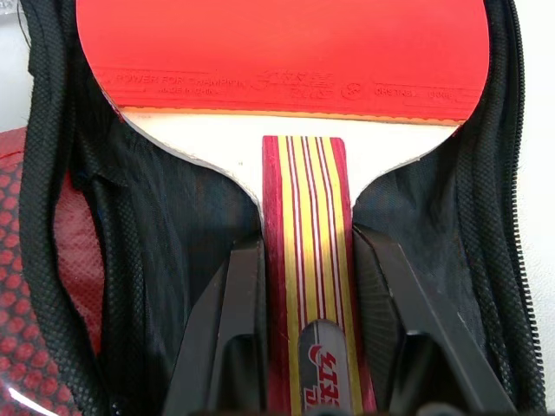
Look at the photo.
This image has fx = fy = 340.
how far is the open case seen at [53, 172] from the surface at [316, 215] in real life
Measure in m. 0.075
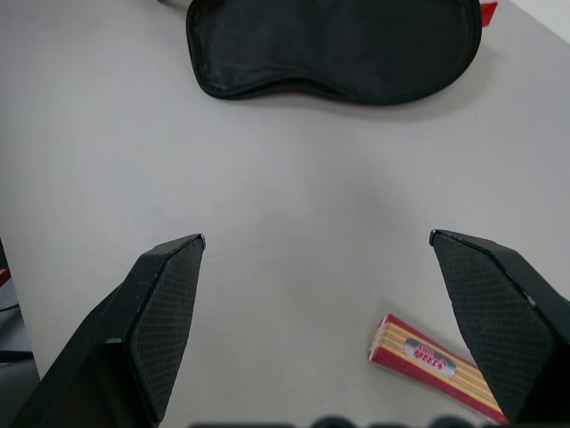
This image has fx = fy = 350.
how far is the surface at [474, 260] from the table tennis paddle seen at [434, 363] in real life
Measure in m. 0.152
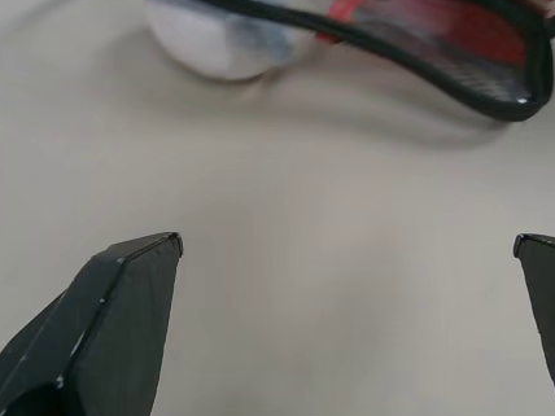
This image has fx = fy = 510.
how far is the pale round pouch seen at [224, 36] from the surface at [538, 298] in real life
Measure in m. 0.206
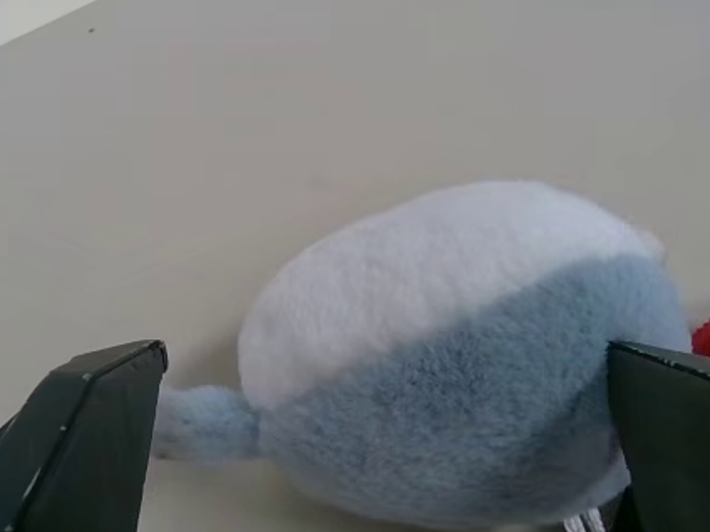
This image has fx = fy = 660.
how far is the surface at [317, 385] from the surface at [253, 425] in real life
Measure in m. 0.018
